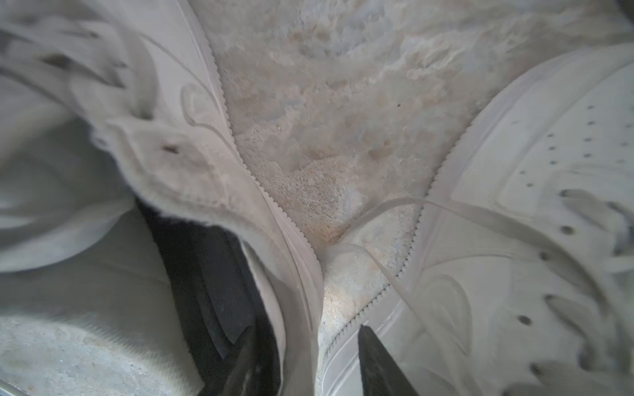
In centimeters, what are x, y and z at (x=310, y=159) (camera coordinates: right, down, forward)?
(0.3, -3.5, 16.7)

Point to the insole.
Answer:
(213, 274)

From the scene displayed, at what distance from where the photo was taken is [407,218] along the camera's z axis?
0.171 metres

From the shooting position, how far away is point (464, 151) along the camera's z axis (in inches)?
5.88

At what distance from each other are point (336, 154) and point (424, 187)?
7.0 centimetres

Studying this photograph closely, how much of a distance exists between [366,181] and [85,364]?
1.024ft

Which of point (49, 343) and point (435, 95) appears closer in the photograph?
point (435, 95)

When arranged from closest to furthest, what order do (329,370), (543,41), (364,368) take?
(364,368), (543,41), (329,370)

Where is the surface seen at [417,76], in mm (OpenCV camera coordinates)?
(76, -85, 152)

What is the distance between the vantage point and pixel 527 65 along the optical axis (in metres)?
0.146

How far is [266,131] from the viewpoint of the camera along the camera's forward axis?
16.5 centimetres

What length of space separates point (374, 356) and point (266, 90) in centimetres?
16.0

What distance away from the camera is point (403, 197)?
0.167 meters

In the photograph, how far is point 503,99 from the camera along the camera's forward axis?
0.144 m

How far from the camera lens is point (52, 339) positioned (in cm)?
21.3

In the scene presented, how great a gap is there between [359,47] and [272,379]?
18.3 cm

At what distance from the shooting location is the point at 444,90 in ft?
0.499

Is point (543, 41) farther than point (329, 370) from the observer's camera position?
No
